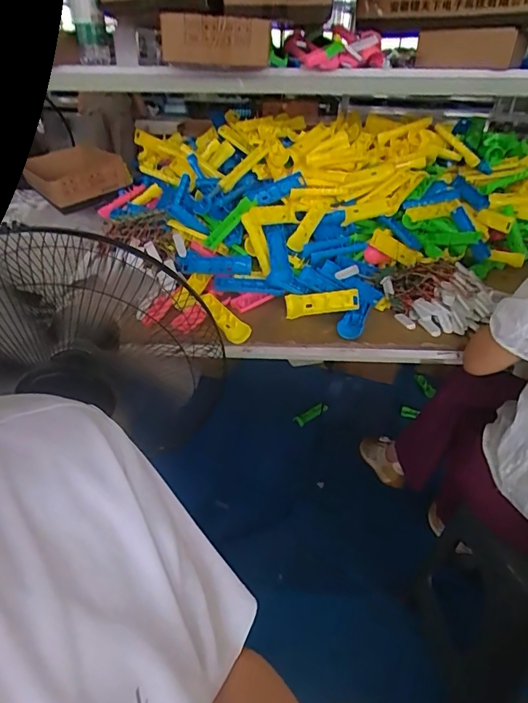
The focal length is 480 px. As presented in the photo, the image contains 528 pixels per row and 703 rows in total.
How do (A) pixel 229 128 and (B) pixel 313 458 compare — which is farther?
(B) pixel 313 458

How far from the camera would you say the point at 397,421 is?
2059 mm

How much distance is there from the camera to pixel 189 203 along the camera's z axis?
4.066ft

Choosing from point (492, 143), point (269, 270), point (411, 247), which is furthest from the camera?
point (492, 143)

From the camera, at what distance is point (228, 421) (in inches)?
78.99

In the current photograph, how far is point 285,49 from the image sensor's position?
3.770 feet

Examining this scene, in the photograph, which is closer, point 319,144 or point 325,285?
point 325,285

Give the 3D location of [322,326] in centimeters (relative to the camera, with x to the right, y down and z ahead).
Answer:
(13.0, -5.7, 107.6)

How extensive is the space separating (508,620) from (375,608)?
0.341m

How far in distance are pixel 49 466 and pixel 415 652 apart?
4.254 ft

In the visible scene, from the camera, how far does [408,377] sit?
2.295 metres

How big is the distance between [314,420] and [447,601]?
94.1 centimetres

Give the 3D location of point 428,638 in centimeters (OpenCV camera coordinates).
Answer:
(41.8, 73.2, 119.3)

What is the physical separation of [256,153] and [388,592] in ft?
4.287

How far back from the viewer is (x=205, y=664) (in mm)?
291

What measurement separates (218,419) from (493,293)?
121.5 cm

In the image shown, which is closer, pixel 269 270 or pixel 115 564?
pixel 115 564

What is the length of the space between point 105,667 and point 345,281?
992 millimetres

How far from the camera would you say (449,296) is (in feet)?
3.523

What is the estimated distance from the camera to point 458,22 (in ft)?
3.829

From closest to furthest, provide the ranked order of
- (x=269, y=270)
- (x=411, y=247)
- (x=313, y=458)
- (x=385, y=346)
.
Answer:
(x=385, y=346) < (x=269, y=270) < (x=411, y=247) < (x=313, y=458)

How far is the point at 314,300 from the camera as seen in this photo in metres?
1.077

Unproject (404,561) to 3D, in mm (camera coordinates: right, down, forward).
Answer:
(405, 603, 1354)
